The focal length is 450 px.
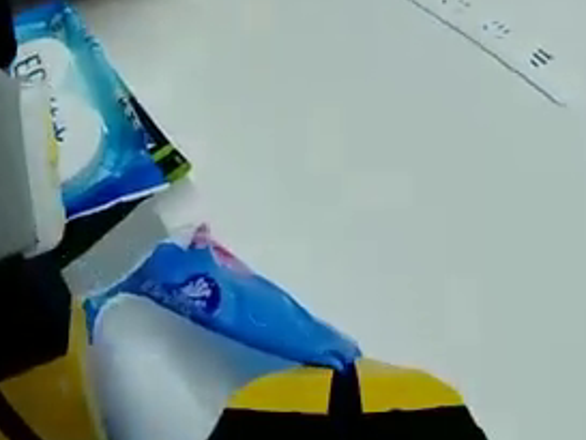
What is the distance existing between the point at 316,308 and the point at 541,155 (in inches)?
6.42

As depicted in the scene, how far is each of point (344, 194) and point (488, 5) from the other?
23.7 cm

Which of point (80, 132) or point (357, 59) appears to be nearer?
point (80, 132)

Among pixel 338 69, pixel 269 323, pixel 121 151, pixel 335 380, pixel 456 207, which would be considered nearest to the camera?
pixel 335 380

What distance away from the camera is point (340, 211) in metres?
0.22

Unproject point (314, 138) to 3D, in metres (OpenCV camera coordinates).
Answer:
(0.011, -0.044, 0.241)

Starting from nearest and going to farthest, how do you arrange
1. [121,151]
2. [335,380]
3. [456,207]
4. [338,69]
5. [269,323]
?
[335,380]
[269,323]
[121,151]
[456,207]
[338,69]

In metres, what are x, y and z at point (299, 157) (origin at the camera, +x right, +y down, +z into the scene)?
(0.003, -0.032, 0.234)

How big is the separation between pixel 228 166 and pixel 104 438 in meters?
0.16

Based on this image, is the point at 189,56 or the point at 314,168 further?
the point at 189,56

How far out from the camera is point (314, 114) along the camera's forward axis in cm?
25.0

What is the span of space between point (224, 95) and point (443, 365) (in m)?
0.19

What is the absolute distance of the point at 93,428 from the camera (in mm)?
86

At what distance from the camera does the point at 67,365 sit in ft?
0.26

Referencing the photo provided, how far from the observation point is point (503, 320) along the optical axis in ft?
0.62

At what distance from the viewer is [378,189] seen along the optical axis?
0.22 meters

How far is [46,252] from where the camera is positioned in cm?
8.1

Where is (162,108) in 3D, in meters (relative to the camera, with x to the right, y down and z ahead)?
(-0.077, -0.063, 0.250)

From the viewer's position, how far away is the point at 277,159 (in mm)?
233

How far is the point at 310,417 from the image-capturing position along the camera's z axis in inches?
3.30

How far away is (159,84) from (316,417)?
0.23 m

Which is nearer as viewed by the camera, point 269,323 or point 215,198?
point 269,323

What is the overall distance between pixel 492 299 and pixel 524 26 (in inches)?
9.71
